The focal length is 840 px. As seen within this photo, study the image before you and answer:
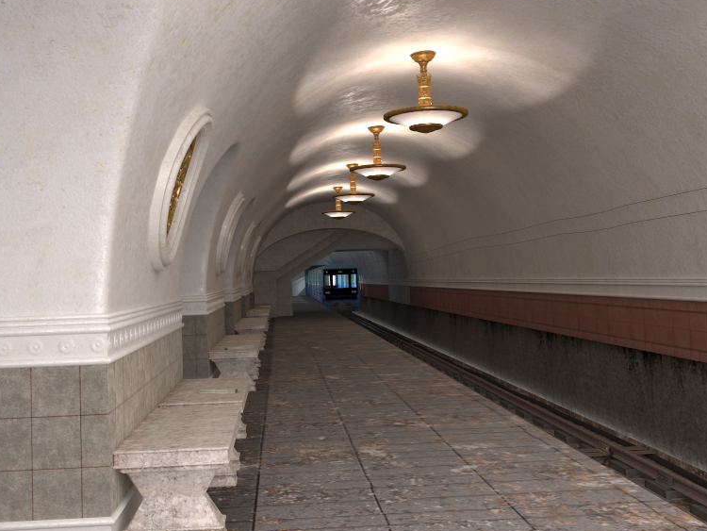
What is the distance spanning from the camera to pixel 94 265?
4.33 metres

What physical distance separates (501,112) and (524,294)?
513cm

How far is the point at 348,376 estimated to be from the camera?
38.2 ft

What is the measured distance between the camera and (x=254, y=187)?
13.5m

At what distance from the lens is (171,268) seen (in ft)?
22.5

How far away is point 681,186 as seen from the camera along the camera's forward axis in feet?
30.7

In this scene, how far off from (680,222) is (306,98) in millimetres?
4610

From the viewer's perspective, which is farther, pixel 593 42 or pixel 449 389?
pixel 449 389

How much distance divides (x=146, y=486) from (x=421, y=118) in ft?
20.4

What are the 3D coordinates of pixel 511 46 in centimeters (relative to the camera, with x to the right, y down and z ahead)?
(177, -246, 936)

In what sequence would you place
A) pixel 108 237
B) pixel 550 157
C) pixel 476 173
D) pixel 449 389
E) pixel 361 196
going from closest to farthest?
pixel 108 237 → pixel 449 389 → pixel 550 157 → pixel 476 173 → pixel 361 196

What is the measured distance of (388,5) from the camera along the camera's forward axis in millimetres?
7744

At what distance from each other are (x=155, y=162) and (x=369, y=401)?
488 cm

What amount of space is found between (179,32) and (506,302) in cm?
1388

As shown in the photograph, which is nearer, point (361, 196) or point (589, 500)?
point (589, 500)

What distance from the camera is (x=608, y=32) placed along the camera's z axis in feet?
26.5

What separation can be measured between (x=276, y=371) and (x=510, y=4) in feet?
21.9

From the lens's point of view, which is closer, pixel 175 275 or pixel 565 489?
pixel 565 489

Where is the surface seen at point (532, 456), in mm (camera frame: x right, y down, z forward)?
(1326, 1414, 6352)

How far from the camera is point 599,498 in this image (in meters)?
5.14

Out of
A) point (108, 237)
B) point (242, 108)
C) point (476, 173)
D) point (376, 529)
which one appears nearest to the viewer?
point (108, 237)

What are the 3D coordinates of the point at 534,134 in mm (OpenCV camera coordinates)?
(2590, -1876, 11987)

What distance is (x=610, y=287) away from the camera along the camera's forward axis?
1197 centimetres
